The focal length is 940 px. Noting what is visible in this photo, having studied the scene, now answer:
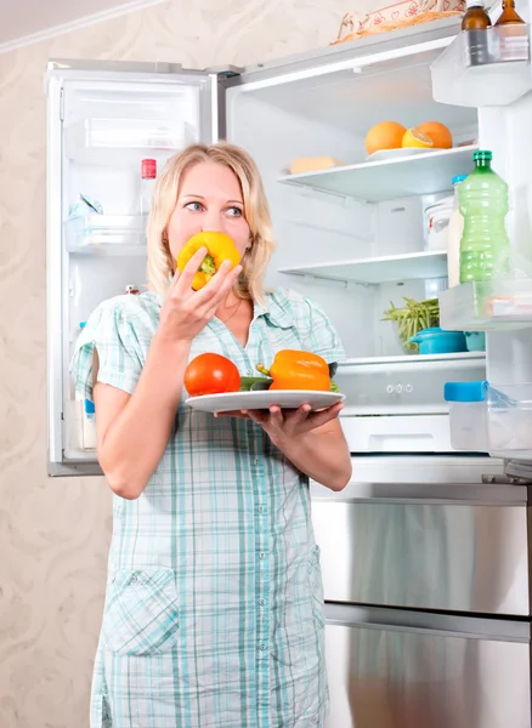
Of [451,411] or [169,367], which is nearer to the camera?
[169,367]

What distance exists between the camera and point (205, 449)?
1.33 metres

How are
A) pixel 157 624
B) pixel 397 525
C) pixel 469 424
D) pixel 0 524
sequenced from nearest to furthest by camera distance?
pixel 157 624, pixel 469 424, pixel 397 525, pixel 0 524

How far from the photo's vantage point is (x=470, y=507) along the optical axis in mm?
2047

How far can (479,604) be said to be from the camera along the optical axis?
6.63 ft

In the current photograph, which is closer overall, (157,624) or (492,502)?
(157,624)

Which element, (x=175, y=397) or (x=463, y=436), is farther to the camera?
(x=463, y=436)

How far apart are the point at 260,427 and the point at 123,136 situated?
129cm

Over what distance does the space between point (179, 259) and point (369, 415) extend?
1189mm

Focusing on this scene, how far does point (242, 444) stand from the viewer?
1357 mm

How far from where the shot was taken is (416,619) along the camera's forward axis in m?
2.12

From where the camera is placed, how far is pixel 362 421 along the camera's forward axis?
2410mm

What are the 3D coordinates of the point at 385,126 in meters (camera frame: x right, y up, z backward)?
(0.31, 0.63, -2.48)

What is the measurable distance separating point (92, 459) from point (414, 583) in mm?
850

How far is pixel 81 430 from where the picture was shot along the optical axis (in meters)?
2.40

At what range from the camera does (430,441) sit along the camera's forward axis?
7.57 ft

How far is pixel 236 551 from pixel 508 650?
0.92 m

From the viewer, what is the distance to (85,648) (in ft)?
11.1

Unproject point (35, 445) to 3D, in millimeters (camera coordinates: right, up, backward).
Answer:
(-857, -305, -3516)

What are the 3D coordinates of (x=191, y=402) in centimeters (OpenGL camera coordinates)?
(-10, -5, -122)

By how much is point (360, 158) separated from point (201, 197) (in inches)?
55.5

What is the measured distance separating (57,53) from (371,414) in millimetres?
2016

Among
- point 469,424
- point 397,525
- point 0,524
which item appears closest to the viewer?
point 469,424
